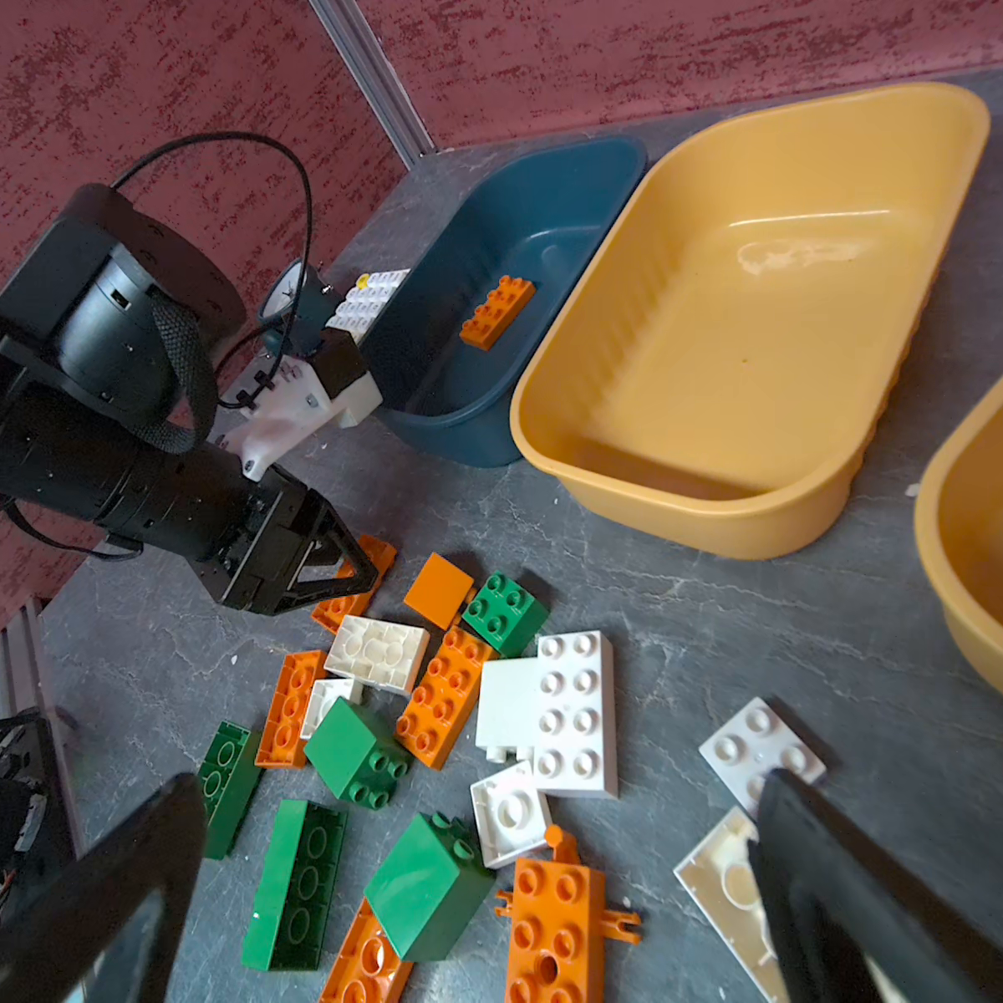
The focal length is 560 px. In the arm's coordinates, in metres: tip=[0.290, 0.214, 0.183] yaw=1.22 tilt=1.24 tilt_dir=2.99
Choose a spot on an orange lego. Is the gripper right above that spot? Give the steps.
Orange lego: at (444, 698)
Spot straight below the gripper: (700, 927)
Offset right in the picture ≈ -0.104 m
Offset up in the picture ≈ 0.095 m
Picture right, in the arm's axes = (cos(yaw), sin(yaw)) = (cos(1.22), sin(1.22)) = (0.344, 0.939)
Picture up, in the arm's axes = (-sin(yaw), cos(yaw)) = (-0.939, 0.344)
Move = offset right × picture right + offset up × picture up = -0.104 × (0.344, 0.939) + 0.095 × (-0.939, 0.344) = (-0.125, -0.065) m
New position = tip + move = (0.290, 0.214) + (-0.125, -0.065) = (0.165, 0.149) m
Distance to move = √((-0.125)² + (-0.065)²) = 0.141 m
Lined up (within 0.02 m)? 0.141 ≥ 0.02, so no
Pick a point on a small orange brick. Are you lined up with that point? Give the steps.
Small orange brick: at (282, 743)
Spot straight below the gripper: (700, 927)
Offset right in the picture ≈ -0.220 m
Offset up in the picture ≈ 0.092 m
Picture right, in the arm's axes = (cos(yaw), sin(yaw)) = (cos(1.22), sin(1.22)) = (0.344, 0.939)
Picture up, in the arm's axes = (-sin(yaw), cos(yaw)) = (-0.939, 0.344)
Move = offset right × picture right + offset up × picture up = -0.220 × (0.344, 0.939) + 0.092 × (-0.939, 0.344) = (-0.162, -0.175) m
New position = tip + move = (0.290, 0.214) + (-0.162, -0.175) = (0.128, 0.039) m
Distance to move = √((-0.162)² + (-0.175)²) = 0.238 m
Lined up (within 0.02 m)? 0.238 ≥ 0.02, so no
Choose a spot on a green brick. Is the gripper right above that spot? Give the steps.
Green brick: at (427, 889)
Spot straight below the gripper: (700, 927)
Offset right in the picture ≈ -0.098 m
Offset up in the picture ≈ 0.013 m
Picture right, in the arm's axes = (cos(yaw), sin(yaw)) = (cos(1.22), sin(1.22)) = (0.344, 0.939)
Picture up, in the arm's axes = (-sin(yaw), cos(yaw)) = (-0.939, 0.344)
Move = offset right × picture right + offset up × picture up = -0.098 × (0.344, 0.939) + 0.013 × (-0.939, 0.344) = (-0.046, -0.088) m
New position = tip + move = (0.290, 0.214) + (-0.046, -0.088) = (0.244, 0.126) m
Distance to move = √((-0.046)² + (-0.088)²) = 0.099 m
Lined up (within 0.02 m)? 0.099 ≥ 0.02, so no
